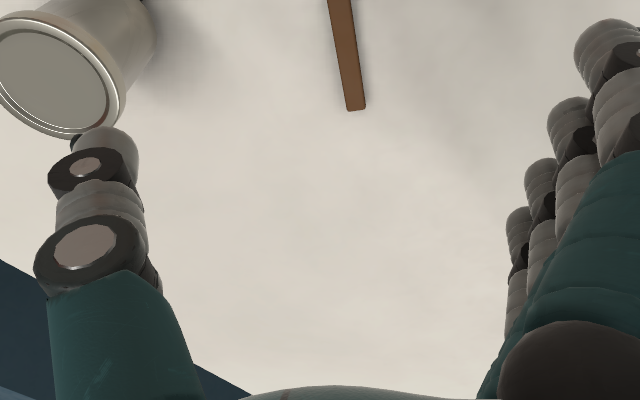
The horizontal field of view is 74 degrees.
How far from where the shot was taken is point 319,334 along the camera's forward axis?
494 mm

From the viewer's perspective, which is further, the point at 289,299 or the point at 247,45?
the point at 289,299

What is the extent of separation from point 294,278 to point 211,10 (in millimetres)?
259

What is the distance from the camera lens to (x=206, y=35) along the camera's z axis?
0.261 m

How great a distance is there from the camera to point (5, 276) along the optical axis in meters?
1.371

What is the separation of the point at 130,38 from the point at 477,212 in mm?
281

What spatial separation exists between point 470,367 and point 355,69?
43.0cm

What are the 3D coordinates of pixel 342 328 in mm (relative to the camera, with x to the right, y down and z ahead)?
(25, 146, 483)

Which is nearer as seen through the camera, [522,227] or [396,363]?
[522,227]

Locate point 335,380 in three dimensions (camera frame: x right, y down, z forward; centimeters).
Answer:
(2.1, 24.2, 57.3)

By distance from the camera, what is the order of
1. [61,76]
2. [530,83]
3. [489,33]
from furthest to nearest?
[530,83] → [489,33] → [61,76]

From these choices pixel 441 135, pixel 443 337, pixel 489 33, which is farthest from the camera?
pixel 443 337

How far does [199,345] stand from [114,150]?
44.7 cm

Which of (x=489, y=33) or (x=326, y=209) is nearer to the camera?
(x=489, y=33)

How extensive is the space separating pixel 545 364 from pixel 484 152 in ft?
0.950

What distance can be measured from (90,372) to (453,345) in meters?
0.488

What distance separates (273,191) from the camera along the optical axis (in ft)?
1.135

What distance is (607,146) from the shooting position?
0.082 meters

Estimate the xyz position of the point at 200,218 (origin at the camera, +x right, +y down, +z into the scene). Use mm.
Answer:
(-104, 16, 370)

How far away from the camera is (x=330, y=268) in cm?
41.1

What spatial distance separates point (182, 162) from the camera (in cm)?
32.9

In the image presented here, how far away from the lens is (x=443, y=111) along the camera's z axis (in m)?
0.290

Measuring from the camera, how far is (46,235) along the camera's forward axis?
393mm
